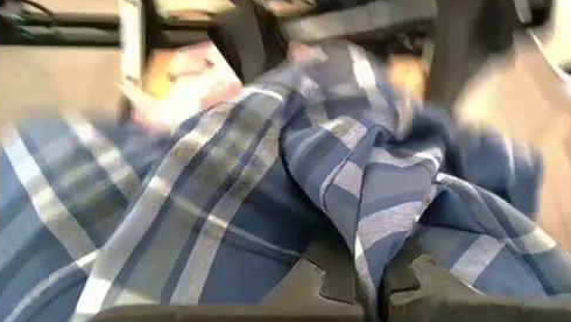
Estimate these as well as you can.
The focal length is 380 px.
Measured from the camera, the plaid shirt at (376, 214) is 85 millimetres away.
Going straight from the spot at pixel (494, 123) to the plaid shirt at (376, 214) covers 346 millimetres.
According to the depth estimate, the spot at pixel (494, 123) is 369 millimetres from the camera.
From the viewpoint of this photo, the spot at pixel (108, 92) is 1850 millimetres away.
